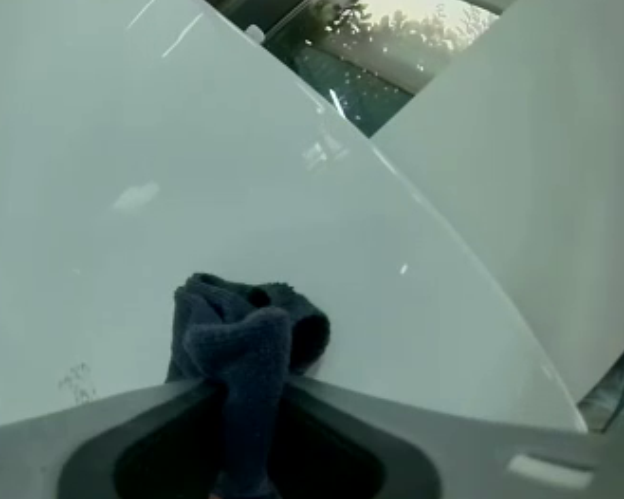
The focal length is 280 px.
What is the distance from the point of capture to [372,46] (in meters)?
0.725

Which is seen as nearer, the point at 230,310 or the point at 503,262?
the point at 230,310

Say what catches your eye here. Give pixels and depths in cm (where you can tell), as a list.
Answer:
- cloth (245,389): 8.6 cm
- white wall (19,196)

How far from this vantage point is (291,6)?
744mm

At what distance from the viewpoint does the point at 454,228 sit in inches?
6.39

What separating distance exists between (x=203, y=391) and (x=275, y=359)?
26 millimetres

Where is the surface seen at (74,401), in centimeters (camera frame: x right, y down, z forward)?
(-13.2, 9.3, 11.9)

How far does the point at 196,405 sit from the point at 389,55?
0.879m

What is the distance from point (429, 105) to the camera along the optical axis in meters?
0.184

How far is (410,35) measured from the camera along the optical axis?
0.633 m

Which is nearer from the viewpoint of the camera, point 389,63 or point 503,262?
point 503,262

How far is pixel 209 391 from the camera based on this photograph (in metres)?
0.083

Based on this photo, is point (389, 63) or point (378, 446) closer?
point (378, 446)

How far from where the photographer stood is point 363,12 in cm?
68.9

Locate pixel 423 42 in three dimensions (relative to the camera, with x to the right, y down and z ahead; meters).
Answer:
(0.296, -0.494, 0.613)

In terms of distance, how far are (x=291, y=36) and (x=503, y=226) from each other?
3.186ft

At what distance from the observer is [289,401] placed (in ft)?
0.283

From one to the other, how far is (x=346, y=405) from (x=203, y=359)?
46 mm
